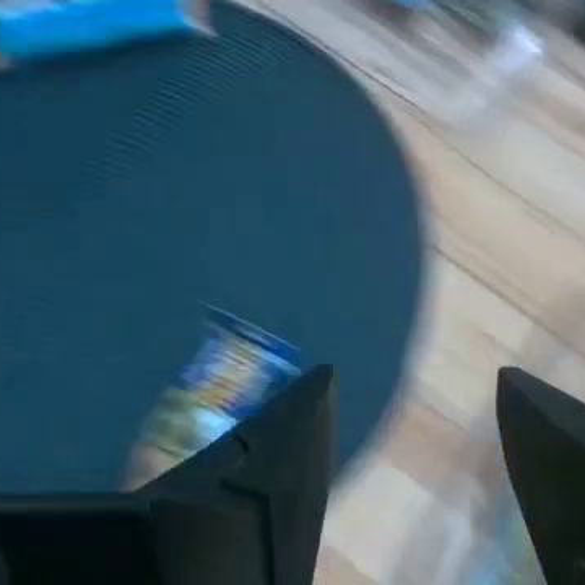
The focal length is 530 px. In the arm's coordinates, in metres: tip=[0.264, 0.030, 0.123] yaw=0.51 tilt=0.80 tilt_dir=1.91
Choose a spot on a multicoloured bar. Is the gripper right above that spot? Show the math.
Multicoloured bar: at (210, 390)
Spot straight below the gripper: (334, 466)
Offset right in the picture ~ -0.058 m
Offset up in the picture ~ 0.031 m
Picture right, in the arm's axes = (cos(yaw), sin(yaw)) = (cos(0.51), sin(0.51)) = (0.873, 0.488)
Picture up, in the arm's axes = (-sin(yaw), cos(yaw)) = (-0.488, 0.873)
Move = offset right * picture right + offset up * picture up = -0.058 * (0.873, 0.488) + 0.031 * (-0.488, 0.873) = (-0.066, -0.001) m
New position = tip + move = (0.264, 0.030) + (-0.066, -0.001) = (0.198, 0.029) m
Distance to move = sqrt((-0.066)**2 + (-0.001)**2) = 0.066 m
Lined up (within 0.02 m)? 0.066 >= 0.02, so no
